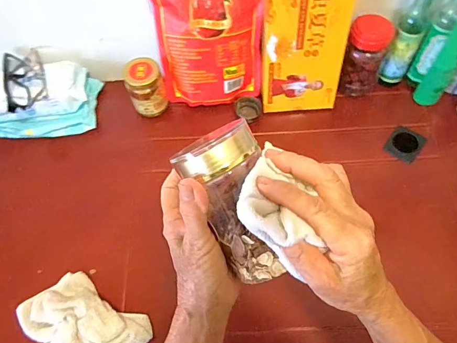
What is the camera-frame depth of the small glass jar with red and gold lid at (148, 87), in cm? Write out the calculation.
Edges: (136, 58), (154, 117)
Actual span parallel to the image plane ≈ 11.3 cm
Apparent span = sqrt((154 - 136)^2 + (117 - 58)^2) = 62 px
Focal length ≈ 370 px
Depth = focal length * actual span / apparent span = 370 * 11.3 / 62 = 67.4 cm
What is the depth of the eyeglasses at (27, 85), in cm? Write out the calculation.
Edges: (16, 53), (25, 110)
Actual span parallel to the image plane ≈ 10.5 cm
Apparent span = sqrt((25 - 16)^2 + (110 - 53)^2) = 58 px
Depth = focal length * actual span / apparent span = 370 * 10.5 / 58 = 67.0 cm
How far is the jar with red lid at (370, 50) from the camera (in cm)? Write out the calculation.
Edges: (378, 15), (351, 96)
Actual span parallel to the image plane ≈ 15.4 cm
Apparent span = sqrt((378 - 351)^2 + (96 - 15)^2) = 85 px
Depth = focal length * actual span / apparent span = 370 * 15.4 / 85 = 67.0 cm
